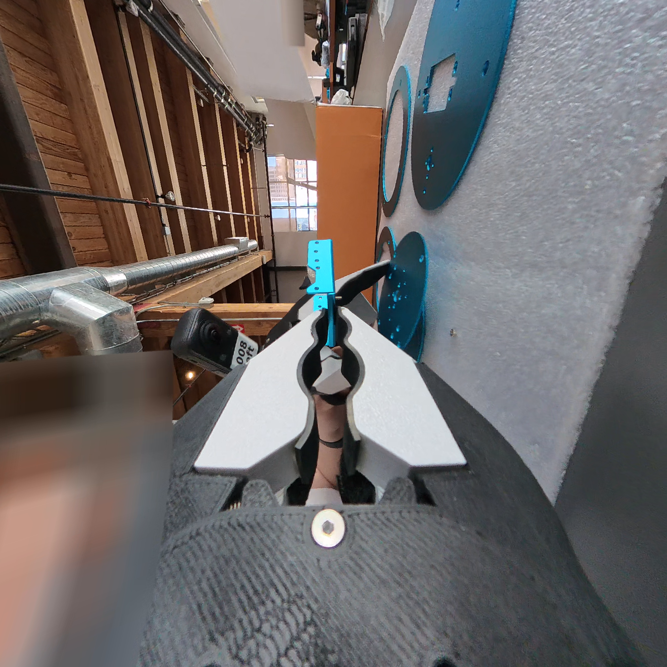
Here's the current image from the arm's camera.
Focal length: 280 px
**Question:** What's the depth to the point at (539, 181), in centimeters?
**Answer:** Looks like 8.3 cm.

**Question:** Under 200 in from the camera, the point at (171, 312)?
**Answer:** Yes.

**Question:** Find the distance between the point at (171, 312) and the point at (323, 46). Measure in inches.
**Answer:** Looks like 109.0 in.

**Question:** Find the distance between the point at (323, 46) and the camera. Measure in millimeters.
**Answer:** It's roughly 2402 mm from the lens.

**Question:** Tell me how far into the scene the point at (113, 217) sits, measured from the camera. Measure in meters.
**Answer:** I'd estimate 3.250 m.

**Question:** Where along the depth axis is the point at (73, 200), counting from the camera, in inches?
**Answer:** It's roughly 114.8 in from the lens.

